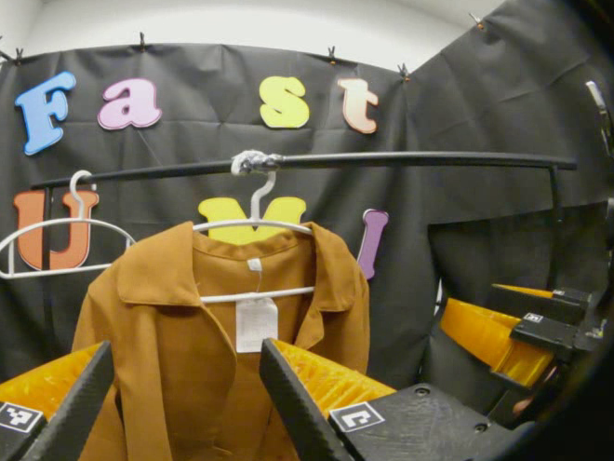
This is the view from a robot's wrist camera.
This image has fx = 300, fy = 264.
1. quick q: point (x=126, y=372) under 100 millimetres from the cam?
no
2. What's the depth to point (x=274, y=139)?
902 millimetres
3. What's the camera's distance to point (x=177, y=151)?
804 millimetres
4. Estimate how far from the lens point (x=243, y=5) is.
1330 millimetres
5. Please report the distance between the lens and point (x=281, y=176).
890 millimetres
6. If I'm looking through this camera, how far away is point (x=20, y=210)?
586 millimetres
7. Depth to point (x=165, y=313), please.
245 millimetres
